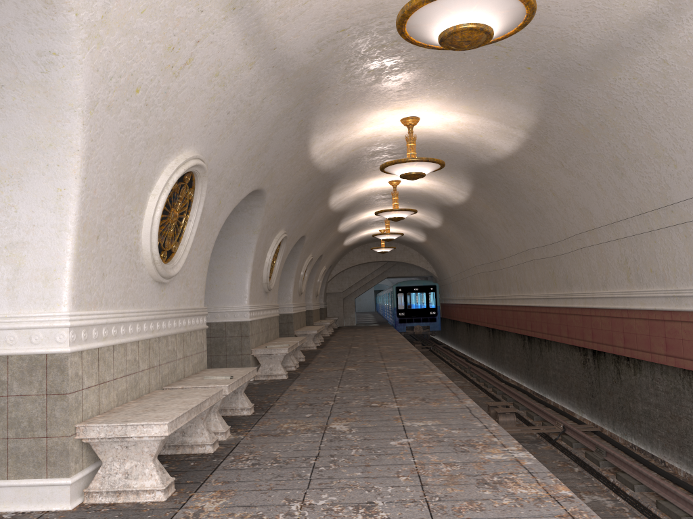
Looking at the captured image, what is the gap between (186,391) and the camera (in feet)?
17.0

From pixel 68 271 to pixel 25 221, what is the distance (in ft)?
1.37

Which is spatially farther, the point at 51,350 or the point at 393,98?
the point at 393,98

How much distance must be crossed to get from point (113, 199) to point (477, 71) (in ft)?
15.6

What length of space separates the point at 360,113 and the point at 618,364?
538 cm

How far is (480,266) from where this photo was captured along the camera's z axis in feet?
59.4

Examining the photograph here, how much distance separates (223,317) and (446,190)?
6.72 m

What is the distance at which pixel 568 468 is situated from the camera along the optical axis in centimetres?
812

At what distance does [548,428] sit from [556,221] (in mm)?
3474

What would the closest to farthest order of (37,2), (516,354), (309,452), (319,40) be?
(37,2), (309,452), (319,40), (516,354)

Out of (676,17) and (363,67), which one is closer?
(676,17)

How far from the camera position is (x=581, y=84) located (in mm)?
6603

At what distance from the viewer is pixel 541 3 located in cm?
549

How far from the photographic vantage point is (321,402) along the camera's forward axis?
739 centimetres

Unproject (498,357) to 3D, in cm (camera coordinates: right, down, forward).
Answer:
(438, 282, 1731)

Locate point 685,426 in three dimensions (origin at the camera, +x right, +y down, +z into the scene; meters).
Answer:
(4.07, 2.01, 7.22)

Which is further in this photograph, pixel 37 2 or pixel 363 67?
pixel 363 67

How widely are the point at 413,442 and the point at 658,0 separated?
163 inches

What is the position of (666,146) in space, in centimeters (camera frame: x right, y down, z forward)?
(336, -119, 630)

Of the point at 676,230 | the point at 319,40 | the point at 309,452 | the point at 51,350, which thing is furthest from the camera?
the point at 676,230

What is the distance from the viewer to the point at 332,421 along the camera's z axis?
619 cm

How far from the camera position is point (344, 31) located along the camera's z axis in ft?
19.0

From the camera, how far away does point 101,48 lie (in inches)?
136
